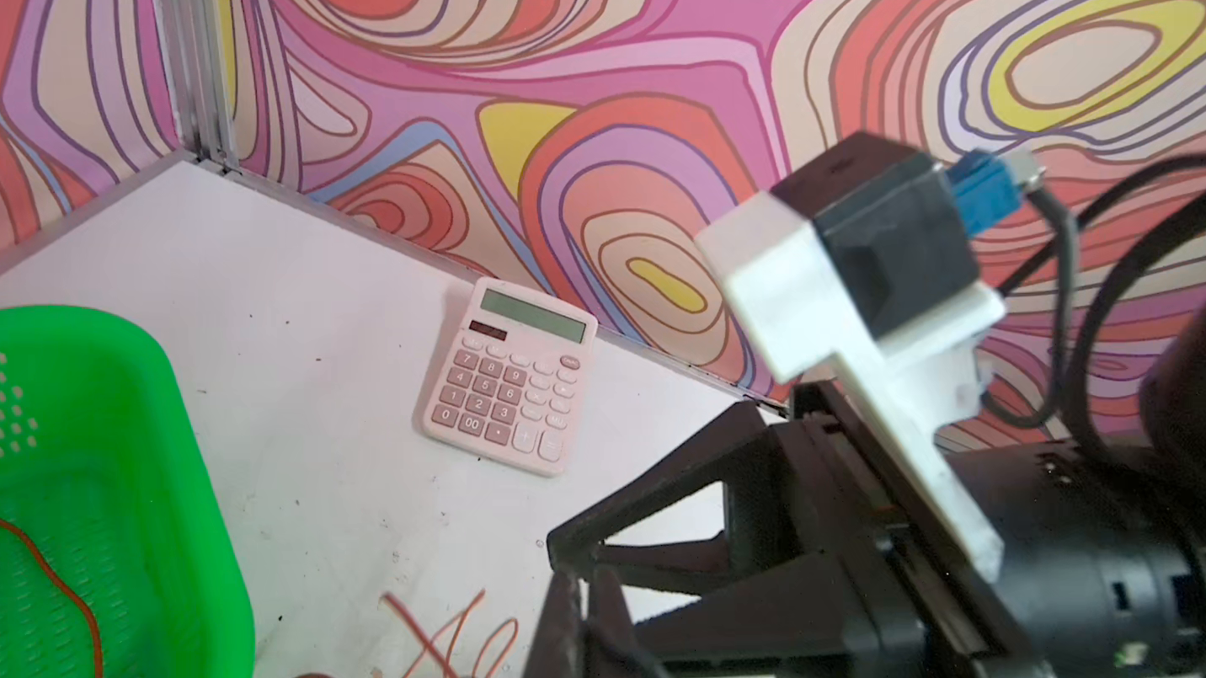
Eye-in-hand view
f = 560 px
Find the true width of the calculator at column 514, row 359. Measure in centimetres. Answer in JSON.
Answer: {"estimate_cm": 12.8}
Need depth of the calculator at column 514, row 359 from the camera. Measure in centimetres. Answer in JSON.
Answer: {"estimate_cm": 49.2}
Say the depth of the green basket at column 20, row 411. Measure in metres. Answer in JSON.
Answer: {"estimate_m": 0.330}
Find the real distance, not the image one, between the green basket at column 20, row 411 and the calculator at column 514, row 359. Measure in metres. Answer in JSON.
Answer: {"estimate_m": 0.316}
